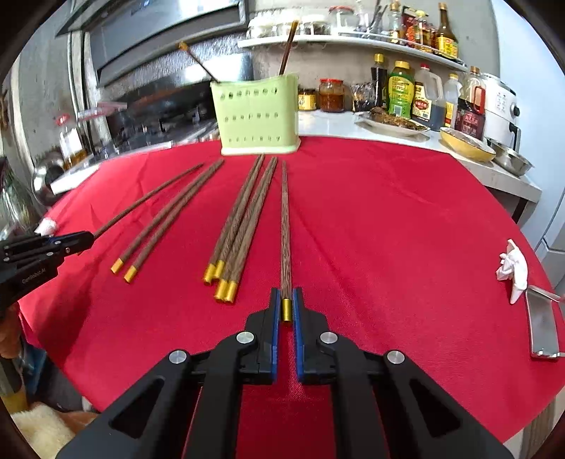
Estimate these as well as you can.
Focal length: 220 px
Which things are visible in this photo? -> A red-topped table, several thin sticks with gold-coloured ends, a pale green container, bottles, jars, bowls and black gripper parts are visible.
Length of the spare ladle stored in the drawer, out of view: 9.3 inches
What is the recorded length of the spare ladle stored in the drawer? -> 9.3 inches
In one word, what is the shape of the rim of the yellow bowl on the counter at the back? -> Round
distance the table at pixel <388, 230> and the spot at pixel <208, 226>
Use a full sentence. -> The estimated distance from the spot at pixel <208, 226> to the table at pixel <388, 230> is 0.177 m.
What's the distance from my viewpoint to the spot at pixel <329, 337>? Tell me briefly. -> The depth of the spot at pixel <329, 337> is 0.072 m.
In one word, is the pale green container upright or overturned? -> Upright
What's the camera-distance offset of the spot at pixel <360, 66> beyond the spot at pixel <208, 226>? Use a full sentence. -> The spot at pixel <360, 66> sits deeper in the scene than the spot at pixel <208, 226>, by 0.368 m.
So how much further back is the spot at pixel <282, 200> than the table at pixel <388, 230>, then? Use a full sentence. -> The spot at pixel <282, 200> is farther from the camera than the table at pixel <388, 230> by 0.038 m.
